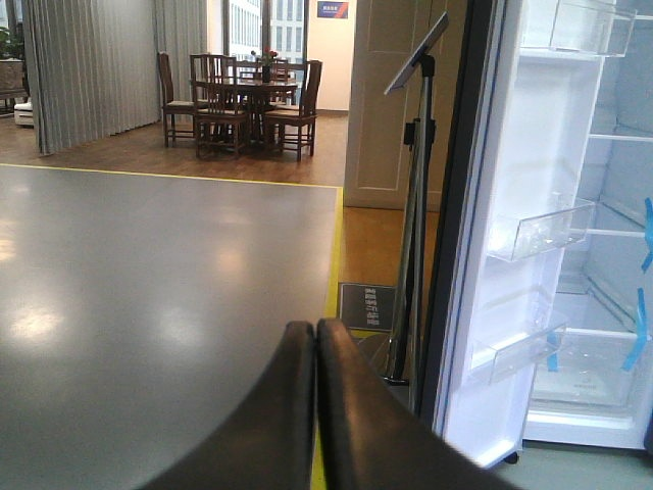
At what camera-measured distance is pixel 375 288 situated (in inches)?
94.72

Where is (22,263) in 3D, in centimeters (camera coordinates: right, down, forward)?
(-144.5, 20.8, 252.6)

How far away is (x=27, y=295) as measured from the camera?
7.239 ft

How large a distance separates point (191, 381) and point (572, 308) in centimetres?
128.4

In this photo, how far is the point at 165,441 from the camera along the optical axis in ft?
4.628

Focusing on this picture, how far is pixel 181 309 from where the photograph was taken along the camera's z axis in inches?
83.75

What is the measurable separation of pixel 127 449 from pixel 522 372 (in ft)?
3.465

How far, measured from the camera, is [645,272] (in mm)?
1410

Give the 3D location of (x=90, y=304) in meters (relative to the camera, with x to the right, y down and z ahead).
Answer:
(-0.945, 0.349, 2.145)

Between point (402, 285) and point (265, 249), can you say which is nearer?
point (402, 285)

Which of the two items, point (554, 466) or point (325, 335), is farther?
point (554, 466)

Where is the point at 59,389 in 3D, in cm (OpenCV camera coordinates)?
(-80.3, 52.9, 160.6)

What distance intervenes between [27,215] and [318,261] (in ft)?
6.423

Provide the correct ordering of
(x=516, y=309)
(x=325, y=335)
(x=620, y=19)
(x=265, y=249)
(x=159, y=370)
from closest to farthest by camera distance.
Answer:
(x=325, y=335)
(x=620, y=19)
(x=516, y=309)
(x=159, y=370)
(x=265, y=249)

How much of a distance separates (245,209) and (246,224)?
32.1 cm

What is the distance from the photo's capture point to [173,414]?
151.5cm

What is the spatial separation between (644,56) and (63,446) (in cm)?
195.8

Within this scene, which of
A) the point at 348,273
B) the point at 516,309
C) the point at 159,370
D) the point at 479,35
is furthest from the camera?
the point at 348,273

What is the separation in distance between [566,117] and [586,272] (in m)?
0.883

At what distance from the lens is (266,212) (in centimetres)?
349.8

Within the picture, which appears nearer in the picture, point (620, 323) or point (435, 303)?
point (435, 303)

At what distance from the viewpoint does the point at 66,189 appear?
389.7 cm

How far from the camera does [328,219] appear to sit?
3404 mm
